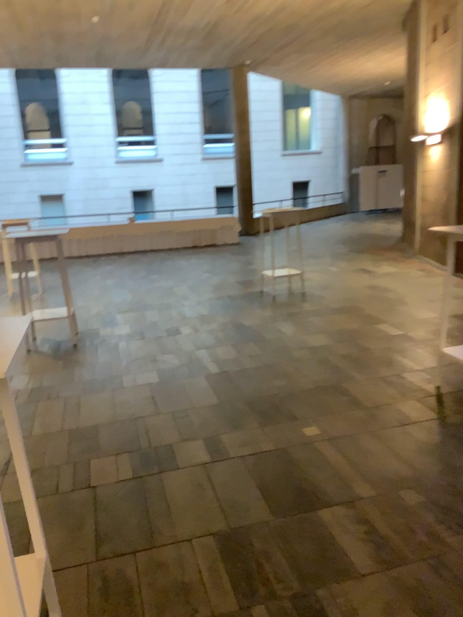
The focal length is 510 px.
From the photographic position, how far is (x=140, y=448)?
312 centimetres

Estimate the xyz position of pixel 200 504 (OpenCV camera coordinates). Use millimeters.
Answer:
(-151, 1008, 2547)

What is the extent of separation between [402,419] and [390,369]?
879mm

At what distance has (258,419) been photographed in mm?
3416

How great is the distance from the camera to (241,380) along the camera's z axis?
13.3ft

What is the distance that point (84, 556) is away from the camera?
2.22 metres

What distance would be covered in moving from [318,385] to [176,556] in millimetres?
1980

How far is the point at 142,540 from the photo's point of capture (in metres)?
2.31

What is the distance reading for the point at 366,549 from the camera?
2176 mm

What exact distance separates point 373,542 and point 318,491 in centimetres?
43

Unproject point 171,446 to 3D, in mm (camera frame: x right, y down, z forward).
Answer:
(-364, 885, 3133)

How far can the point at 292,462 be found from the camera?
9.43 feet

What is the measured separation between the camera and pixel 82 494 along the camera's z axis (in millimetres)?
2654

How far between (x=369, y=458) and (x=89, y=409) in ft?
6.46

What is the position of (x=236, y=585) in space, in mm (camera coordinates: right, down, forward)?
(23, 1127, 2027)

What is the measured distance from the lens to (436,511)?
2400 millimetres

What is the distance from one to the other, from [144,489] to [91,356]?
7.45 feet
